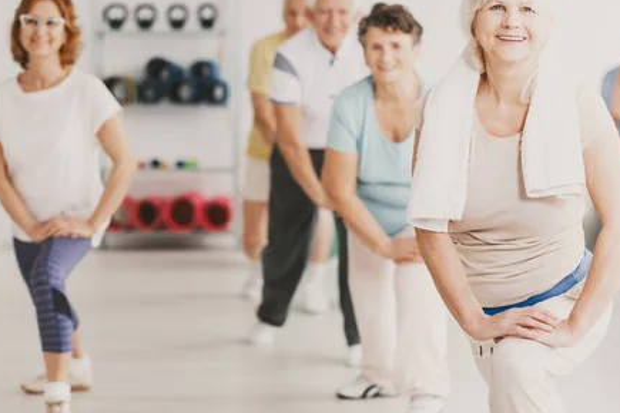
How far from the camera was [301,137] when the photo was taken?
18.5ft

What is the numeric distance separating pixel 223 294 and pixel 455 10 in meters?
3.00

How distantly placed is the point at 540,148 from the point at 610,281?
1.05ft

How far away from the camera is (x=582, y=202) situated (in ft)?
10.3

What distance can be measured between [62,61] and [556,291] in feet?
6.91

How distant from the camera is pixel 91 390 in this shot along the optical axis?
5.17 metres

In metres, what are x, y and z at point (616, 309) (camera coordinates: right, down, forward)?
(1.49, 0.50, 7.08)

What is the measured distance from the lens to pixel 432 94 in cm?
309

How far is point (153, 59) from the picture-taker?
9.51 metres

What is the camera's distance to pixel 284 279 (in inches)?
233

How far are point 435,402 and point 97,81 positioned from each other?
1472 millimetres

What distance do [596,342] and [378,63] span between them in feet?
5.22

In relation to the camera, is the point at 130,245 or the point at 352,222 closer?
the point at 352,222

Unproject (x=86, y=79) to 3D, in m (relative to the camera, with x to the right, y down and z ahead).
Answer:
(-0.71, -0.40, 4.61)

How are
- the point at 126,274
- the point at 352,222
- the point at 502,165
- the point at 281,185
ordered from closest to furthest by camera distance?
the point at 502,165 → the point at 352,222 → the point at 281,185 → the point at 126,274

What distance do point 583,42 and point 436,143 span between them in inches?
271

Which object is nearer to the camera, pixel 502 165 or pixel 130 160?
pixel 502 165

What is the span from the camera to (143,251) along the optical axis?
964 cm

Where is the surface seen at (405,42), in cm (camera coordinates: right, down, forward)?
(30, -51, 452)

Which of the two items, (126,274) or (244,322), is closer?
(244,322)

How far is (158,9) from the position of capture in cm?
972

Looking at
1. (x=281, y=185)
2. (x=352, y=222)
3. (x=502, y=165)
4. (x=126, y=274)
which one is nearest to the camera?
(x=502, y=165)

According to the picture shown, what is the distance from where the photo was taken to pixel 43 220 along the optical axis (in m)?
4.58
